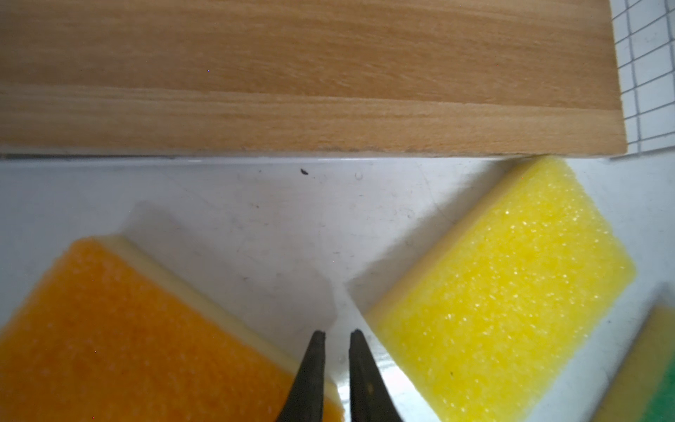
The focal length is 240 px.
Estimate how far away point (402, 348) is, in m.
0.095
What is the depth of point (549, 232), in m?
0.107
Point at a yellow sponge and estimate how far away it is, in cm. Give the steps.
Location: (481, 324)
Endpoints: (418, 389), (600, 214)
Apparent size = √((600 − 418)² + (389 − 214)²) = 252 px
True size ≈ 11.3 cm
Distance from the camera = focal length × true size / apparent size = 240 × 11.3 / 252 = 10.8 cm
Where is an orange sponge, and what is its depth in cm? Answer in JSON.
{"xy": [118, 346], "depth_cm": 8.1}
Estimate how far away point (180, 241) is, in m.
0.104
